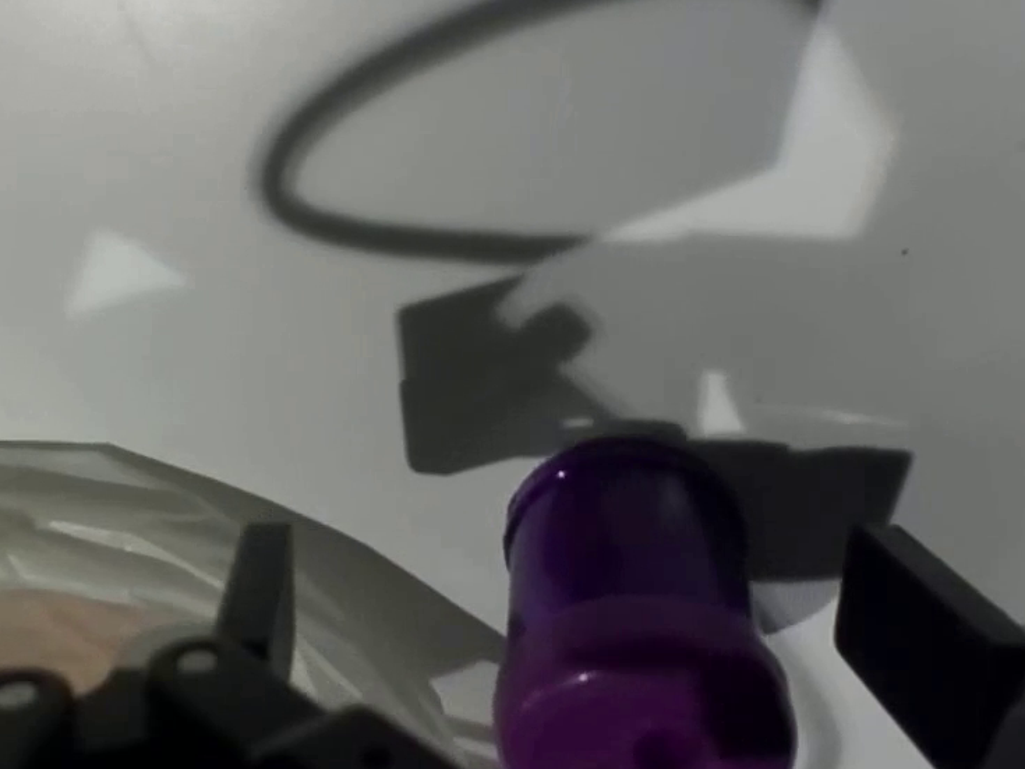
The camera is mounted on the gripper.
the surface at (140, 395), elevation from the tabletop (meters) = 0.000
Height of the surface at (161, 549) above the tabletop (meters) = 0.017
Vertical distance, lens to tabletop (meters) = 0.166
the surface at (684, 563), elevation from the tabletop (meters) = 0.034
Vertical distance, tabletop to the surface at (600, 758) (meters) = 0.060
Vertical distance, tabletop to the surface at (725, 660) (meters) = 0.054
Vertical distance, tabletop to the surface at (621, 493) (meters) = 0.015
